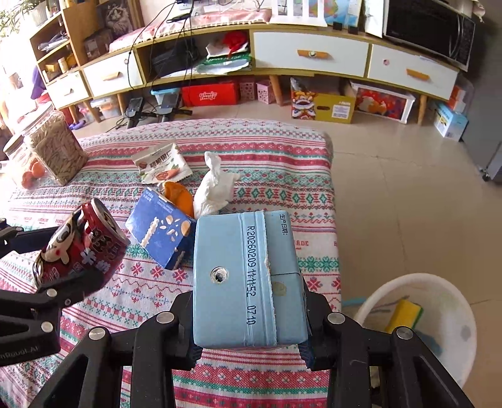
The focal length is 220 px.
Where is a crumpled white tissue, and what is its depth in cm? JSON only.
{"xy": [213, 185], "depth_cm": 26.2}
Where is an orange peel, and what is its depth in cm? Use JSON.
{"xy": [178, 196], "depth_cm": 27.1}
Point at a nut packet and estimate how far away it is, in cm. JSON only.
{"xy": [161, 166], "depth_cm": 32.7}
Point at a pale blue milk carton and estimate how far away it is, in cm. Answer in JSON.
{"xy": [244, 276], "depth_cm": 7.7}
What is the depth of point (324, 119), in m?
1.006
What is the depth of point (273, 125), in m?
0.392
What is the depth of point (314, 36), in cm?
73.8
